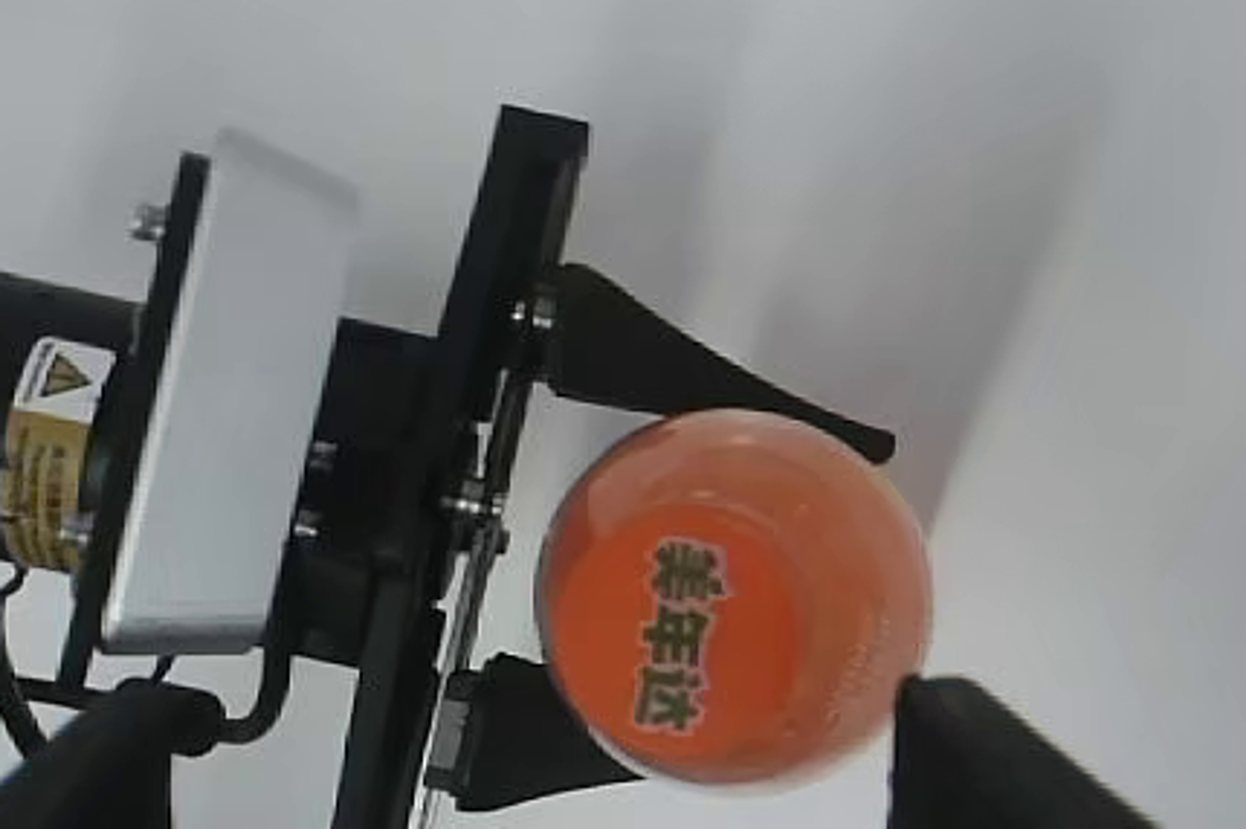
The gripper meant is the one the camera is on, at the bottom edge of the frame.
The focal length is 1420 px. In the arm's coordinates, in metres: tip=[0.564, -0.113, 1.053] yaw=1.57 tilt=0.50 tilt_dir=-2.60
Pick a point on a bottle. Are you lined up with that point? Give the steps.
Bottle: pixel (731, 578)
Where the gripper would land: (636, 712)
Offset right in the image ≈ 0.011 m
Offset up in the image ≈ 0.016 m
Image right, in the arm's axes = (cos(yaw), sin(yaw)) = (cos(1.57), sin(1.57)) = (0.001, 1.000)
Image up, in the arm's axes = (-sin(yaw), cos(yaw)) = (-1.000, 0.001)
Move = offset right × image right + offset up × image up = 0.011 × (0.001, 1.000) + 0.016 × (-1.000, 0.001) = (-0.016, 0.011) m
Goal = tip + move = (0.564, -0.113) + (-0.016, 0.011) = (0.548, -0.102) m
Distance to move = √((-0.016)² + 0.011²) = 0.019 m
Lined up (within 0.02 m)? 0.019 < 0.02, so yes
